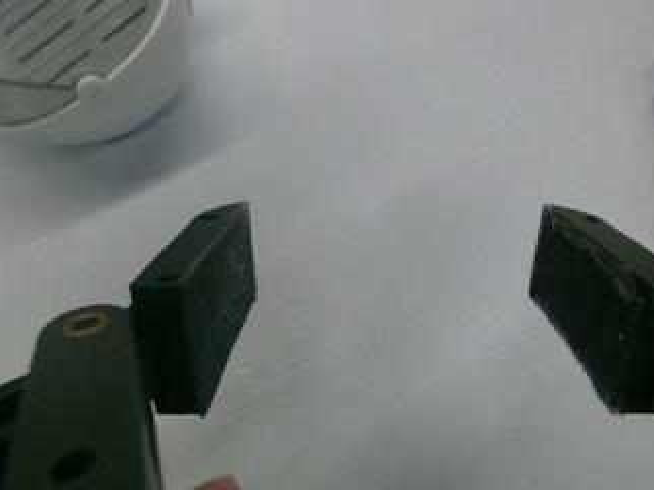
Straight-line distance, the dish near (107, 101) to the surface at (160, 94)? 22 millimetres
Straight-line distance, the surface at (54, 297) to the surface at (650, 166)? 249 millimetres
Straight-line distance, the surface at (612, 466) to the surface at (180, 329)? 153 millimetres
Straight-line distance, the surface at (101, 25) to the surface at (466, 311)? 171 millimetres
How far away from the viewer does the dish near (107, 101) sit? 152 millimetres
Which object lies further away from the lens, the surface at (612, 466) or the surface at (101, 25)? The surface at (101, 25)
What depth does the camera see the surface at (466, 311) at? 164 millimetres
